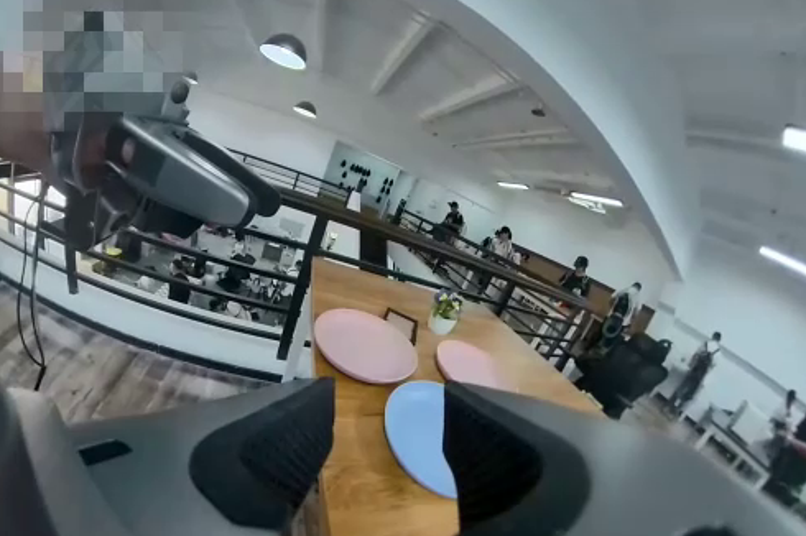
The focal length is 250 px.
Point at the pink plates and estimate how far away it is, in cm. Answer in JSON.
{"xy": [365, 344], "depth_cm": 56.1}
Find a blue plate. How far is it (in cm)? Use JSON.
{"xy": [418, 438], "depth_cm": 35.9}
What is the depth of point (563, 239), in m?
5.152
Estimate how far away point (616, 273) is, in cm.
399.5
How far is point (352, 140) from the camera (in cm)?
538.9
